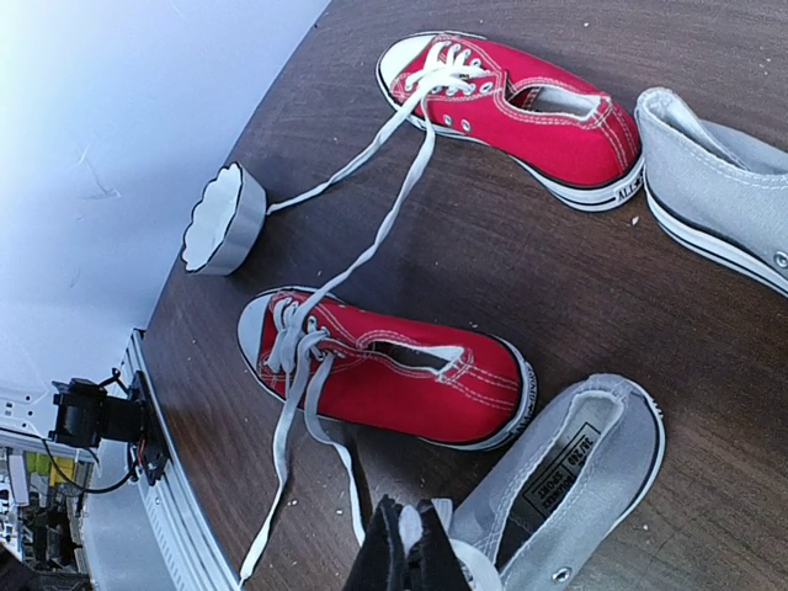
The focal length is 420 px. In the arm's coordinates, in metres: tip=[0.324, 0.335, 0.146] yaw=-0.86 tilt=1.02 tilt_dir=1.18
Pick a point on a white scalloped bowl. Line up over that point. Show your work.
White scalloped bowl: at (228, 216)
Going straight down, the gripper lands at: (518, 497)
Error right in the picture ~ -0.290 m
Error up in the picture ~ 0.270 m
Picture right, in the arm's axes = (cos(yaw), sin(yaw)) = (cos(-0.86), sin(-0.86)) = (0.652, -0.758)
Picture up, in the arm's axes = (-sin(yaw), cos(yaw)) = (0.758, 0.652)
Move = error right * picture right + error up * picture up = -0.290 * (0.652, -0.758) + 0.270 * (0.758, 0.652) = (0.016, 0.396) m
Target = tip + move = (0.324, 0.335) + (0.016, 0.396) = (0.340, 0.731) m
Length of the move = sqrt(0.016**2 + 0.396**2) = 0.396 m
Lined up already (within 0.02 m)? 0.396 >= 0.02, so no
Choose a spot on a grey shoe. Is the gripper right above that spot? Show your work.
Grey shoe: at (715, 181)
Going straight down, the gripper lands at: (518, 497)
Error right in the picture ~ 0.106 m
Error up in the picture ~ 0.106 m
Picture right, in the arm's axes = (cos(yaw), sin(yaw)) = (cos(-0.86), sin(-0.86)) = (0.652, -0.758)
Picture up, in the arm's axes = (-sin(yaw), cos(yaw)) = (0.758, 0.652)
Move = error right * picture right + error up * picture up = 0.106 * (0.652, -0.758) + 0.106 * (0.758, 0.652) = (0.149, -0.011) m
Target = tip + move = (0.324, 0.335) + (0.149, -0.011) = (0.473, 0.324) m
Length of the move = sqrt(0.149**2 + (-0.011)**2) = 0.149 m
Lined up (within 0.02 m)? 0.149 >= 0.02, so no
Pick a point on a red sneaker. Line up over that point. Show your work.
Red sneaker: at (499, 97)
Going straight down, the gripper lands at: (518, 497)
Error right in the picture ~ 0.022 m (as if seen from straight overhead; perspective puts the point's pixel left of the landing spot)
Error up in the picture ~ 0.200 m
Picture right, in the arm's axes = (cos(yaw), sin(yaw)) = (cos(-0.86), sin(-0.86)) = (0.652, -0.758)
Picture up, in the arm's axes = (-sin(yaw), cos(yaw)) = (0.758, 0.652)
Move = error right * picture right + error up * picture up = 0.022 * (0.652, -0.758) + 0.200 * (0.758, 0.652) = (0.166, 0.114) m
Target = tip + move = (0.324, 0.335) + (0.166, 0.114) = (0.490, 0.449) m
Length of the move = sqrt(0.166**2 + 0.114**2) = 0.201 m
Lined up already (within 0.02 m)? 0.201 >= 0.02, so no
